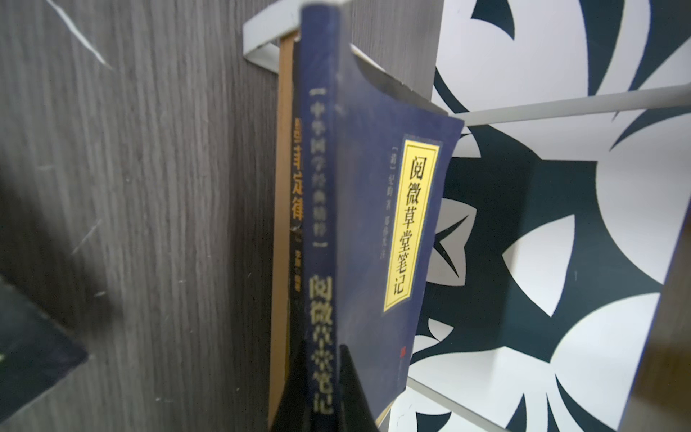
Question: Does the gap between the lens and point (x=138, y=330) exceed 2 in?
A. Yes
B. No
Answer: A. Yes

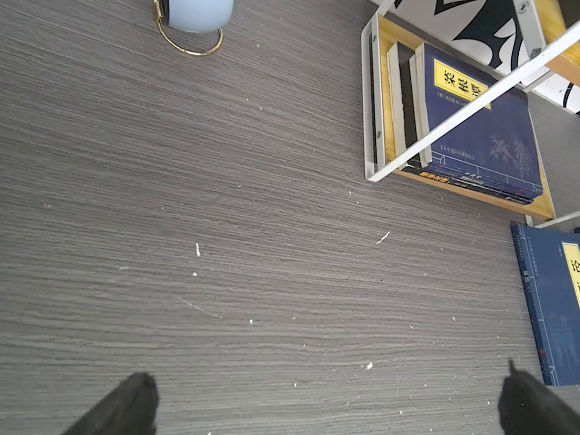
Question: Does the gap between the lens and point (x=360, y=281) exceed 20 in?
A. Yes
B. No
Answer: B. No

